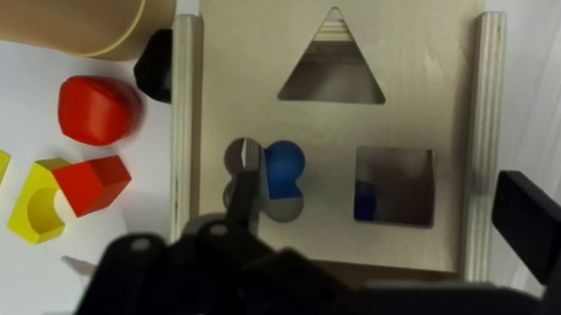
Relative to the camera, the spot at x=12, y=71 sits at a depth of 36.8 cm.
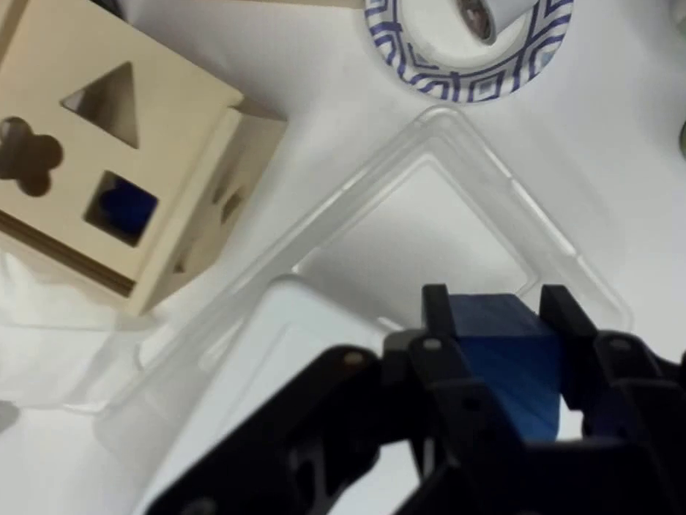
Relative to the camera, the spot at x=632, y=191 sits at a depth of 43.1 cm.
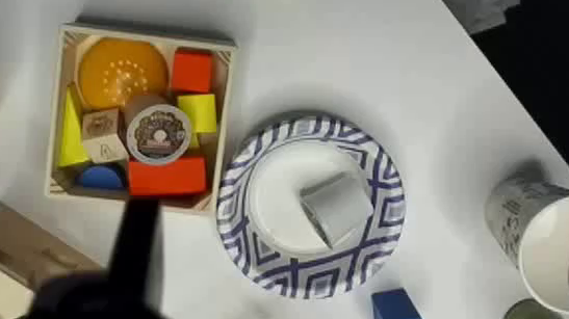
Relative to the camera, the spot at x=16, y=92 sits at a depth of 60.7 cm.
